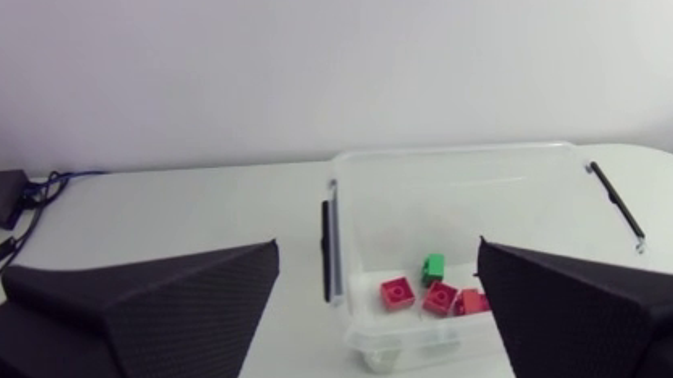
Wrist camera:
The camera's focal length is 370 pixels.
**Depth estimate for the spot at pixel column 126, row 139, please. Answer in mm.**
569

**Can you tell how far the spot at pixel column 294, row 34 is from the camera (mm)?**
469

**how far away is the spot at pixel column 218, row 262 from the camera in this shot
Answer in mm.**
76

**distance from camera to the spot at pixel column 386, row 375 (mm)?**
360

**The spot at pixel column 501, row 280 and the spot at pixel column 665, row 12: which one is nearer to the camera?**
spot at pixel column 501, row 280

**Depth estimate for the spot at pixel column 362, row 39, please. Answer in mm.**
479

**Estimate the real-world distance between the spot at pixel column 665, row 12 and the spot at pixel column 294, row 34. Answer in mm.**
683

